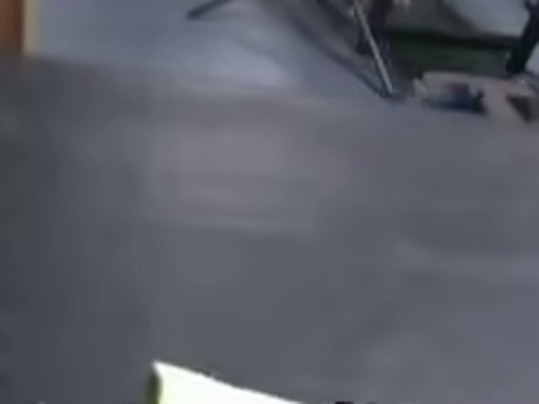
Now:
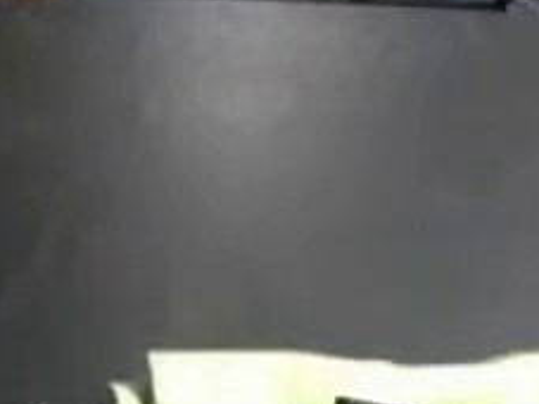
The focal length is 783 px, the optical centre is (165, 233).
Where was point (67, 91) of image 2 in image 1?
[25, 263]
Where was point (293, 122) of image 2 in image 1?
[404, 358]
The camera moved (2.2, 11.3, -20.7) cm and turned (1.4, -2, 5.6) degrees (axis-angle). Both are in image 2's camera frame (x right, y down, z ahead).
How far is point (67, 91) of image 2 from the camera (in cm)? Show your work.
Same point in image 1: (25, 263)
Lens distortion: small
Corrected for the turn = (25, 263) rotated by (-1.4, 2, -5.6) degrees = (57, 294)
Shift in y = 294 − 91 = 203 px
Pixels from centre = 294 − 233 = 61 px
Depth = (focal length × move down − pixels from centre × move ahead) / shift = (783 × 11.3 − 61 × (-20.7)) / 203 = (8847.9 − (-1262.7)) / 203 = 10110.6 / 203 = 49.8 cm
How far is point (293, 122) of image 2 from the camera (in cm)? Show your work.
Same point in image 1: (404, 358)
Lens distortion: small
Corrected for the turn = (404, 358) rotated by (-1.4, 2, -5.6) degrees = (447, 354)
Shift in y = 354 − 122 = 232 px
Pixels from centre = 354 − 233 = 121 px
Depth = (focal length × move down − pixels from centre × move ahead) / shift = (783 × 11.3 − 121 × (-20.7)) / 232 = (8847.9 − (-2504.7)) / 232 = 11352.6 / 232 = 48.9 cm
